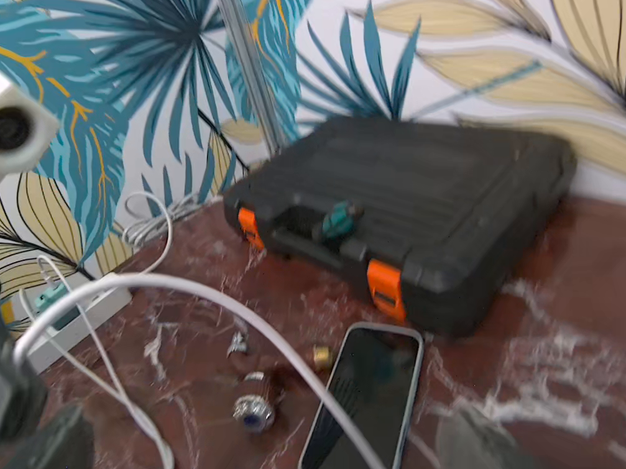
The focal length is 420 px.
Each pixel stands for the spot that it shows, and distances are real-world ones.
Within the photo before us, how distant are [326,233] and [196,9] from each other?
517 mm

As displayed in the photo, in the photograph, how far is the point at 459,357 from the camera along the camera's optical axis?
41.1 cm

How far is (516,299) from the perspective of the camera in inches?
17.53

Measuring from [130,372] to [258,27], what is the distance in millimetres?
597

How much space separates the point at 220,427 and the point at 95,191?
0.46 metres

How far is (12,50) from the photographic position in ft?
1.77

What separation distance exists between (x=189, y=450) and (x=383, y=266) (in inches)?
9.65

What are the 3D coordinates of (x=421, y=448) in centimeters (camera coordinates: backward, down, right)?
(-35.9, 15.4, 8.2)

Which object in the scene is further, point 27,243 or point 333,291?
point 27,243

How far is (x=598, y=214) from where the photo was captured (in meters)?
0.50

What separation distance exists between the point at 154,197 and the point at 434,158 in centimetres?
51.4

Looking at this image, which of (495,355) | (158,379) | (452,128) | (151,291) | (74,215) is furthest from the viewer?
(74,215)

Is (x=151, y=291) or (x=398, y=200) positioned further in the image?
(x=151, y=291)

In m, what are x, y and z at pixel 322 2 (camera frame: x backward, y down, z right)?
(-0.636, -0.344, 0.014)

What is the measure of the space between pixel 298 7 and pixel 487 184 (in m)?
0.43

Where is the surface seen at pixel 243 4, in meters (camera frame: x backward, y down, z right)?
(-0.754, -0.412, -0.133)

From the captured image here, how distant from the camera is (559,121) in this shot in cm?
52.3

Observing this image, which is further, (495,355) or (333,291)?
(333,291)

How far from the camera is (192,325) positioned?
53.3 cm

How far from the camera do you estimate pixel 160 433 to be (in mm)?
424

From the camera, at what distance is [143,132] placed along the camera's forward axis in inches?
28.19

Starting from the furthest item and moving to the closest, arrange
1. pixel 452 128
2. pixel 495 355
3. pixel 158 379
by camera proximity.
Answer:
1. pixel 452 128
2. pixel 158 379
3. pixel 495 355

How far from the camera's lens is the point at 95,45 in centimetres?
61.9
